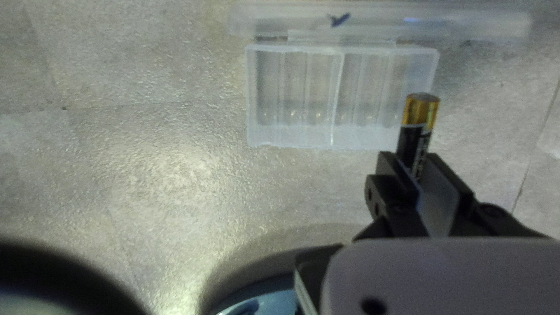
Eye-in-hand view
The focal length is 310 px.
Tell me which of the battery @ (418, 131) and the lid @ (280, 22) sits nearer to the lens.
The battery
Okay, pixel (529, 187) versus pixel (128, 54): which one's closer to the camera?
Pixel (128, 54)
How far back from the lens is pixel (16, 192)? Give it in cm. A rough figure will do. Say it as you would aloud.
Twenty-three centimetres
